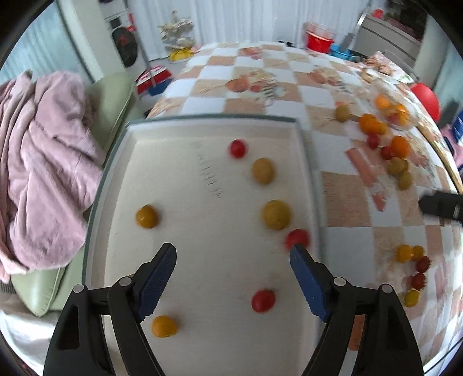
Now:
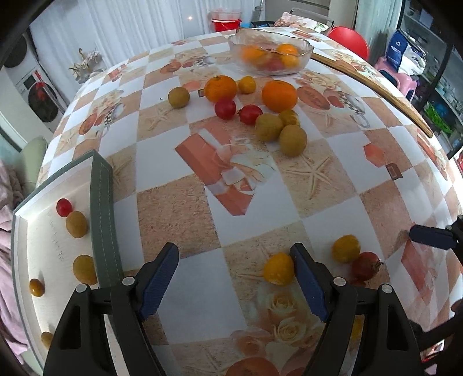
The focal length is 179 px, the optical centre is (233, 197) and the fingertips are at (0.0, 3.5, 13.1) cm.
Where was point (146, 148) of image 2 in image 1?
[321, 140]
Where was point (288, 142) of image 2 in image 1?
[404, 181]
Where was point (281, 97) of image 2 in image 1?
[403, 150]
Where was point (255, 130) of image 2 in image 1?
[390, 165]
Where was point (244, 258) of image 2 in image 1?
[380, 237]
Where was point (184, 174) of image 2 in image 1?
[352, 173]
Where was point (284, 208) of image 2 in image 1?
[397, 216]
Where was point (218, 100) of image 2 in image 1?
[370, 133]
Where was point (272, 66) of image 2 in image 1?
[392, 120]
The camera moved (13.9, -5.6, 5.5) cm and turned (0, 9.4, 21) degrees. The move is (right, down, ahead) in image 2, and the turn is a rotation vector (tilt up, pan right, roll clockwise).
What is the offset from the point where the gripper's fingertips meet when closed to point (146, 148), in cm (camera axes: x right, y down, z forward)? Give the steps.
In image 1: (321, 140)
Lens distortion: too large to triangulate
Depth by eye ≈ 16.6 cm
Right of the camera ≈ -9.0 cm
Down from the camera ≈ -5.1 cm
Offset = (right, down, depth) - fingertips = (-9.0, -5.1, 16.6) - (0.0, 3.5, 13.1) = (-9.0, -8.6, 3.5) cm
Is that point where the fingertips would close? no
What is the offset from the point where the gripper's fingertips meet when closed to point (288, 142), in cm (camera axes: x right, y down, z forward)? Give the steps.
In image 1: (404, 181)
Lens distortion: too large to triangulate
Depth by eye ≈ 13.6 cm
Right of the camera ≈ 4.5 cm
Down from the camera ≈ -4.5 cm
Offset = (right, down, depth) - fingertips = (4.5, -4.5, 13.6) - (0.0, 3.5, 13.1) = (4.5, -8.0, 0.5) cm
Is that point where the fingertips would close? no
